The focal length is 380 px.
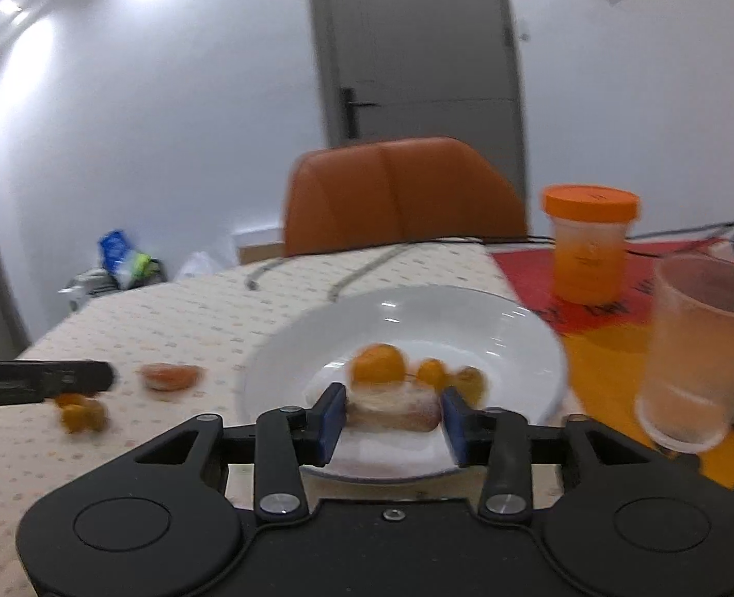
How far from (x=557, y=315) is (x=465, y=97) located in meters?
1.490

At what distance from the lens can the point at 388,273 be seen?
0.472m

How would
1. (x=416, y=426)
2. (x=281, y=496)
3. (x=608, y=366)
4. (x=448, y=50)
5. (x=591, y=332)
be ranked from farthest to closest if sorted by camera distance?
(x=448, y=50) → (x=591, y=332) → (x=608, y=366) → (x=416, y=426) → (x=281, y=496)

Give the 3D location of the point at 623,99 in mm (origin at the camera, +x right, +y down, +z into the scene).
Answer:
(663, -530, 748)

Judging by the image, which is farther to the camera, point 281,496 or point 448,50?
point 448,50

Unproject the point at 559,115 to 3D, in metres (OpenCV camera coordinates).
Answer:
(0.690, -0.674, 1.168)

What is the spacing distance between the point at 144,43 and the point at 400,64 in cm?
131.6

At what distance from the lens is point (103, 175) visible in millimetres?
1682

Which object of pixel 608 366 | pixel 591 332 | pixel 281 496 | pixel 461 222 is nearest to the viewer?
pixel 281 496

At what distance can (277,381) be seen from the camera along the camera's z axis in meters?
0.258

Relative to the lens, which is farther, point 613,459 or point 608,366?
point 608,366

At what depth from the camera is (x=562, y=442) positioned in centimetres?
7.8

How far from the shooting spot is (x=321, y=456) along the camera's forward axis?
0.304ft

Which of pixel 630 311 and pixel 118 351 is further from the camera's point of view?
pixel 118 351

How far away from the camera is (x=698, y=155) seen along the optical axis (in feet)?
1.725

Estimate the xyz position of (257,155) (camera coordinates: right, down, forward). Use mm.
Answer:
(-515, -657, 1654)

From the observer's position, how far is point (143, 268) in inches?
68.38

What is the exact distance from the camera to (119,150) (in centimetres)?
163.0

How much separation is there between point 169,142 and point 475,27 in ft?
5.042

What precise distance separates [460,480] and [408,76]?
5.495 feet

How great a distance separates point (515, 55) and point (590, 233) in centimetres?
156.7

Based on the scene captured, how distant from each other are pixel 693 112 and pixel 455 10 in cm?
125.6

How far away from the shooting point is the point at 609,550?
1.50 inches
